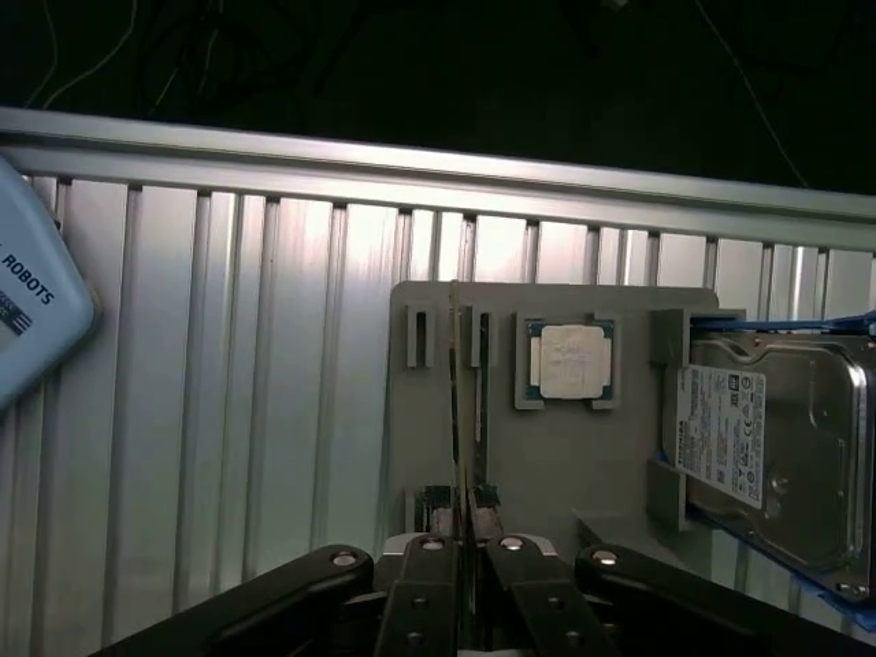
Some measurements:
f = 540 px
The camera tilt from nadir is 6°.
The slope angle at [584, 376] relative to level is 1°.
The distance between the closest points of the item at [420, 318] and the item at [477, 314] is 1.9 cm.
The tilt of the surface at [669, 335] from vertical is 0°.
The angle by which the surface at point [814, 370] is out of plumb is 1°.
